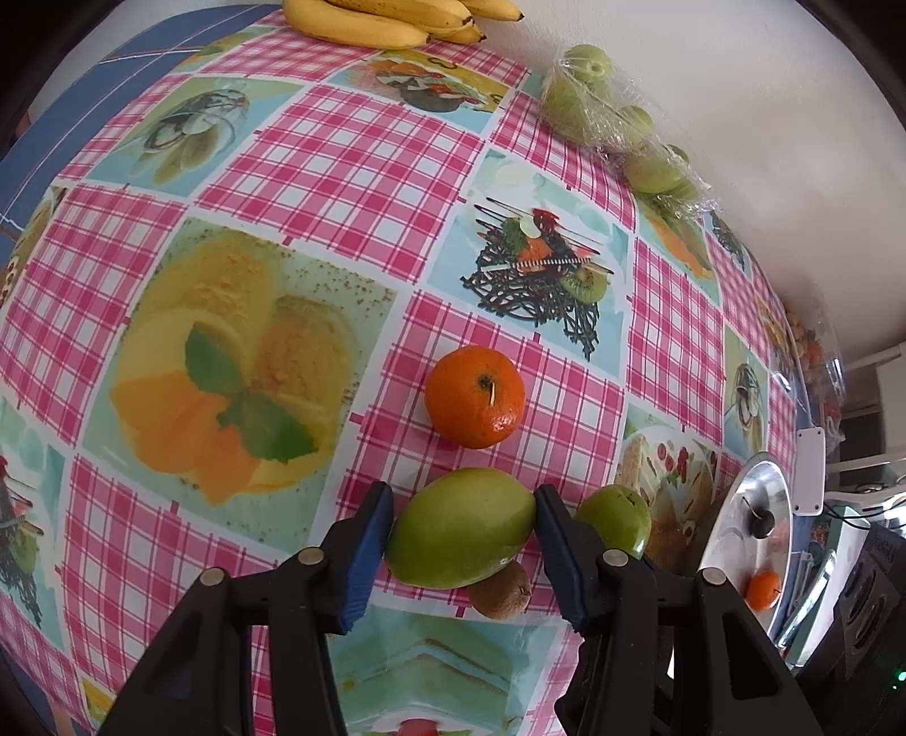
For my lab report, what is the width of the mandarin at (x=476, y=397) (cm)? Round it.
Approximately 4 cm.
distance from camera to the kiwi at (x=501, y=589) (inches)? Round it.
Approximately 5 in.
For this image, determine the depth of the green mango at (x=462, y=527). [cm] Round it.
Approximately 10 cm.
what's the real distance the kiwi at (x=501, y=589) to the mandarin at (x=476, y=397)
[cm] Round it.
Approximately 7 cm.
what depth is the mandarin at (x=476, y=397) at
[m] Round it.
Approximately 0.12 m.
